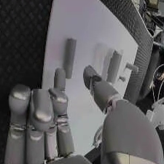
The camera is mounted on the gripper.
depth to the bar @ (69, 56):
14.8 cm
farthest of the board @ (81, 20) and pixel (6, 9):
the board @ (81, 20)
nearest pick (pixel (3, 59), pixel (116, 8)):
pixel (3, 59)
